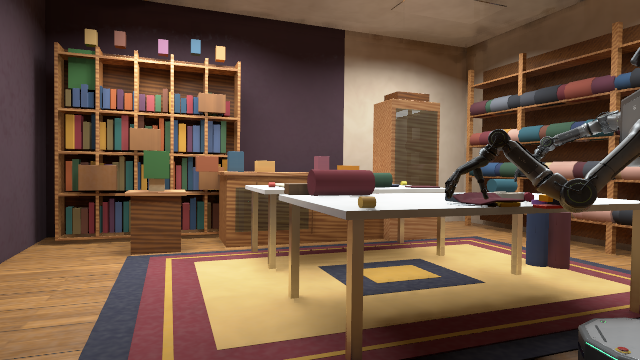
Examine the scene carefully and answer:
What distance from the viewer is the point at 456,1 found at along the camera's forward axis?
17.541 ft

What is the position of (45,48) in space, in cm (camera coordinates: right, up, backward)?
(-348.7, 167.1, -510.5)

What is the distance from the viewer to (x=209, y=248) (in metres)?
4.608

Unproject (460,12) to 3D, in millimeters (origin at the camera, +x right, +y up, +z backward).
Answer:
(1998, 2382, -5714)

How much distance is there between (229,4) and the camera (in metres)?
5.588

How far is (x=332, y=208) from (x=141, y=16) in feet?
16.298

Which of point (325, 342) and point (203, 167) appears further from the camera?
point (203, 167)

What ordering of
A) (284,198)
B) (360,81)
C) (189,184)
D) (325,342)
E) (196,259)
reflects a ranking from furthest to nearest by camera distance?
(360,81) → (189,184) → (196,259) → (284,198) → (325,342)

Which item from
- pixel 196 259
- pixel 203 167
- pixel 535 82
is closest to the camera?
pixel 196 259

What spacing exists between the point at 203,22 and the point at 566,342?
564.3cm

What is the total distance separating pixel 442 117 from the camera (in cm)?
725.9

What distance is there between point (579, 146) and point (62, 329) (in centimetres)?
580.2

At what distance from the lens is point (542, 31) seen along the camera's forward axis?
5.898 metres

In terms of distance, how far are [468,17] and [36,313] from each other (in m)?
6.116

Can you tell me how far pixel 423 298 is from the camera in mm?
2797

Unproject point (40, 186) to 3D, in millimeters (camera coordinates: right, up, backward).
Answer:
(-3427, -80, -4928)

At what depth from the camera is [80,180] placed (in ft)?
15.470

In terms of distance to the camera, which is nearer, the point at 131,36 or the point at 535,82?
the point at 131,36

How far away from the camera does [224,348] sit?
1980mm

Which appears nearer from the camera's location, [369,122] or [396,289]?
[396,289]

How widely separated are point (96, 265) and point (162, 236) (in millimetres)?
720

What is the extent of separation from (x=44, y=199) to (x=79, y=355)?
394.4 cm

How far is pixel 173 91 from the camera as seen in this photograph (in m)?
5.092
